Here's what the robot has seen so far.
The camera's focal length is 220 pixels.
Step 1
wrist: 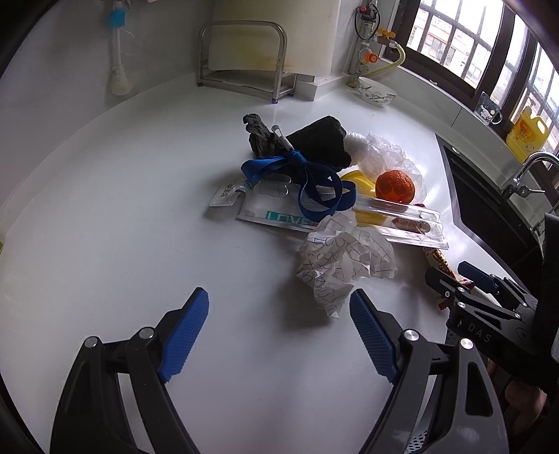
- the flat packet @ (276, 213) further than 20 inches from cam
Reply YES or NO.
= NO
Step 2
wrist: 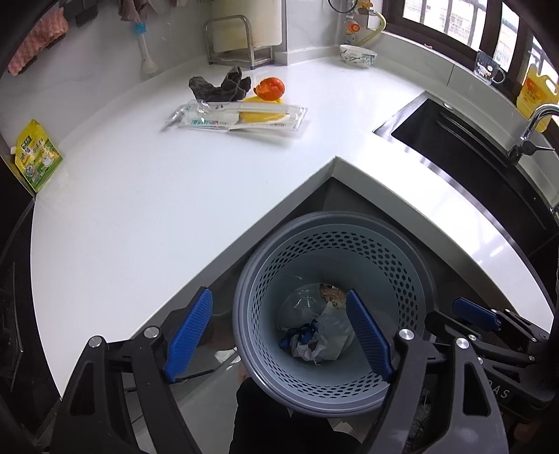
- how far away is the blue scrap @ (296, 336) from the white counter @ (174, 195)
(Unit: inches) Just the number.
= 13.3
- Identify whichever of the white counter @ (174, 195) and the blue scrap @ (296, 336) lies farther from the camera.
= blue scrap
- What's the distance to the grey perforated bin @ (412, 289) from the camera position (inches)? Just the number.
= 10.5
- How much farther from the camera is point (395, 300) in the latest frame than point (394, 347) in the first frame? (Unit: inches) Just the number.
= 9.7
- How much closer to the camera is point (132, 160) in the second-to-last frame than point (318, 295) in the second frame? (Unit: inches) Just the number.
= 9.1
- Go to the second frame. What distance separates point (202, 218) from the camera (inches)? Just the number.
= 8.1
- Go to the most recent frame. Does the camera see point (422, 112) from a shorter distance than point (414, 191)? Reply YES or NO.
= NO
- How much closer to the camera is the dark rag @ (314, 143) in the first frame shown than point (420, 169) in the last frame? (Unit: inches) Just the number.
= 1.6
